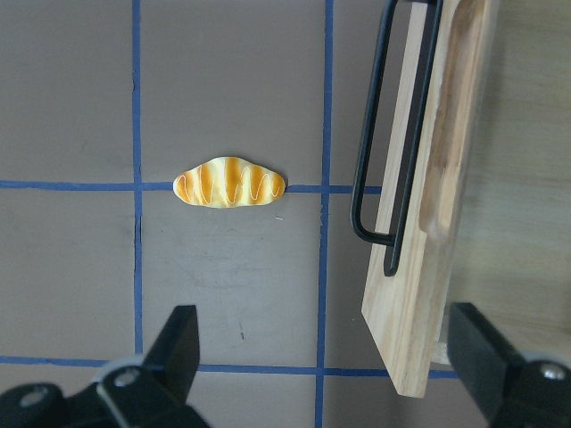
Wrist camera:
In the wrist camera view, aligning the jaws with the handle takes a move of 48 mm to the right and 0 mm up.
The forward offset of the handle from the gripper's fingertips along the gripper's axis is 105 mm.
